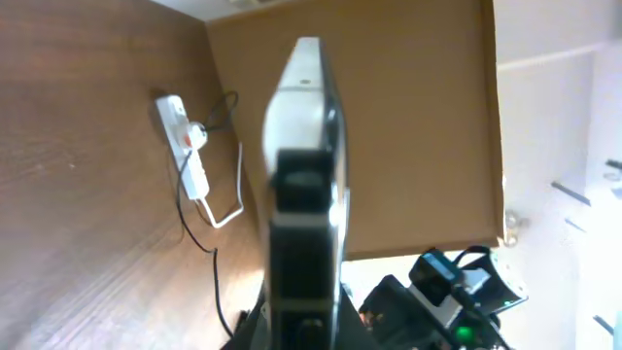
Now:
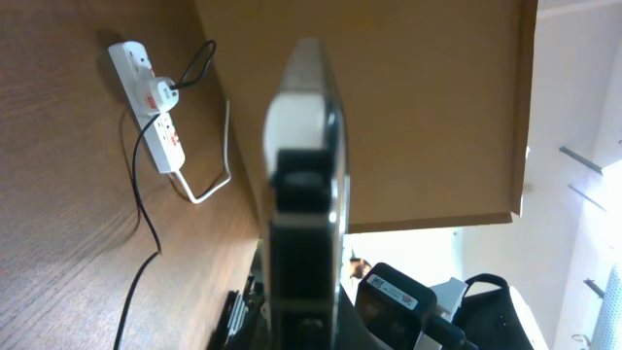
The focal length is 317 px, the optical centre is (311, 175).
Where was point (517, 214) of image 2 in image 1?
[502, 238]
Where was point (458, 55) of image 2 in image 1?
[435, 101]
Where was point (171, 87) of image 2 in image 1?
[201, 129]
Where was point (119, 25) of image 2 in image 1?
[164, 84]
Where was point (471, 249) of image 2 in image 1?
hidden
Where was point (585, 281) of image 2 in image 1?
[594, 318]
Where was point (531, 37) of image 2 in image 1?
[494, 85]
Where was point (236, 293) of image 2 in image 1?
[247, 313]
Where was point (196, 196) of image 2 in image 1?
[217, 221]
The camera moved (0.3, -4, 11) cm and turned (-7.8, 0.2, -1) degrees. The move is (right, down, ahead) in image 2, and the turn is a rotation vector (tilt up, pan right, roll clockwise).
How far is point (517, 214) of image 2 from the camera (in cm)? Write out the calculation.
In image 1: (502, 238)
Lens distortion: small
Corrected for the turn = (502, 238) rotated by (7.8, -0.2, 1) degrees = (496, 197)
Parallax in x = 496 - 517 = -21 px
Pixels from centre = 496 - 311 = 185 px
Depth = (focal length × move right - pixels from centre × move ahead) / parallax = (317 × 0.3 - 185 × 11) / (-21) = (95.1 - 2035) / (-21) = -1939.9 / (-21) = 92.4 cm
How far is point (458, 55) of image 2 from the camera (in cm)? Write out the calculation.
In image 1: (435, 101)
Lens distortion: small
Corrected for the turn = (435, 101) rotated by (7.8, -0.2, 1) degrees = (441, 56)
Parallax in x = 441 - 458 = -17 px
Pixels from centre = 441 - 311 = 130 px
Depth = (focal length × move right - pixels from centre × move ahead) / parallax = (317 × 0.3 - 130 × 11) / (-17) = (95.1 - 1430) / (-17) = -1334.9 / (-17) = 78.5 cm
